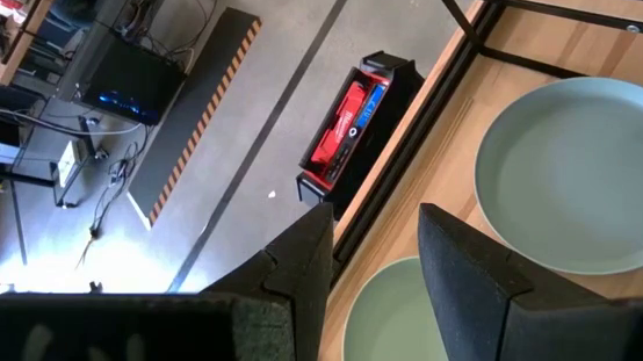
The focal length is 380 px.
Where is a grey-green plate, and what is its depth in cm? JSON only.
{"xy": [594, 165], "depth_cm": 35.8}
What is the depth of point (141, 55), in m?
2.558
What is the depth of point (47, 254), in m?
3.320
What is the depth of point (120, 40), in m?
2.444
